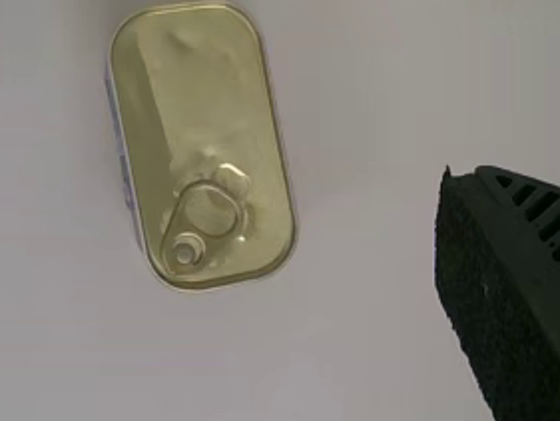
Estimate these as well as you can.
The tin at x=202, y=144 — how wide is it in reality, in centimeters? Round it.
~6 centimeters
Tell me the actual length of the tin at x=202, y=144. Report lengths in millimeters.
~99 millimeters
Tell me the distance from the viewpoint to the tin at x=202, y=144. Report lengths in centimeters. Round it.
~28 centimeters
